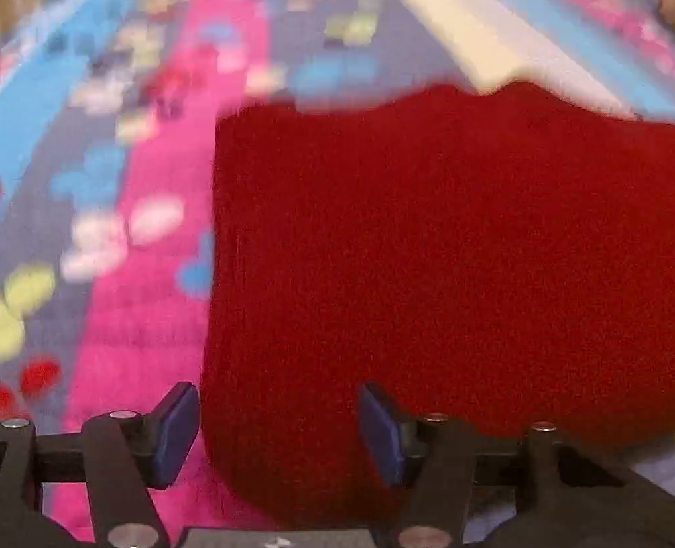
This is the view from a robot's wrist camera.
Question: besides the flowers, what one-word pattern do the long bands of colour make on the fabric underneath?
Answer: stripes

Question: Which is nearer in depth, the striped flowered bedspread at 50,201 or the dark red knitted garment at 493,255?
Answer: the dark red knitted garment

Question: Checking: how far is point 442,476 from my camera right now? No need to be exact. Say it as you would aloud.
Answer: eight centimetres

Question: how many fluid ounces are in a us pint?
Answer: there are 16 us fluid ounces in a us pint.

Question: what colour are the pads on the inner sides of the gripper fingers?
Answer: dark blue

Question: Need the farther of point 451,431 and point 211,130 from the camera.
Answer: point 211,130

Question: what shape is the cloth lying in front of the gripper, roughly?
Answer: it's roughly rectangular, with a wavy top edge and a rounded lower corner.

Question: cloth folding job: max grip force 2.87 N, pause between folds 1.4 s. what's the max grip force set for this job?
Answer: the max grip force is 2.87 N.

